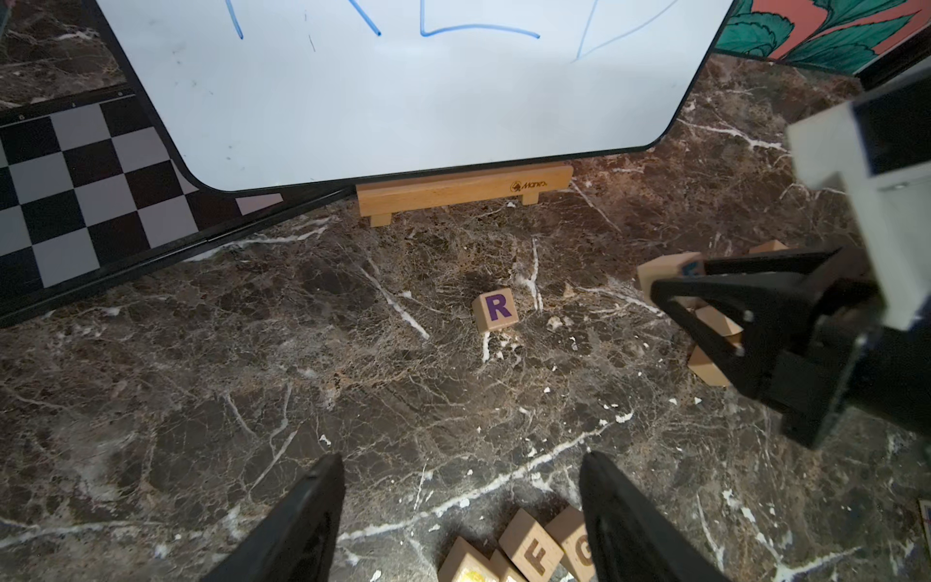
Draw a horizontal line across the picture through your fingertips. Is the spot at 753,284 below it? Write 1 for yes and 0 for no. 0
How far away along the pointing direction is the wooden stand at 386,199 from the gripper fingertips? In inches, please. 7.6 in
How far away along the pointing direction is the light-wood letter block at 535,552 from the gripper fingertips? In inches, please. 2.5 in
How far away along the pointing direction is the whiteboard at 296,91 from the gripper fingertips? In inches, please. 6.8 in
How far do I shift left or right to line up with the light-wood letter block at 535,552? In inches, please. 2.2 in right
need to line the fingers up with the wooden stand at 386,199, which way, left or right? Left
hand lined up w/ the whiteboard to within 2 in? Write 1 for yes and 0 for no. 0
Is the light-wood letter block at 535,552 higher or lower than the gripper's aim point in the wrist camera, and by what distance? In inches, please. 7.0 in down
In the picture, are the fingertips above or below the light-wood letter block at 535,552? Above
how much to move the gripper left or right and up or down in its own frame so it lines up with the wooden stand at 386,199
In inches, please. 2.2 in left, 1.1 in up
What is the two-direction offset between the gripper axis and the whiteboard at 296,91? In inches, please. 4.0 in left, 3.8 in up
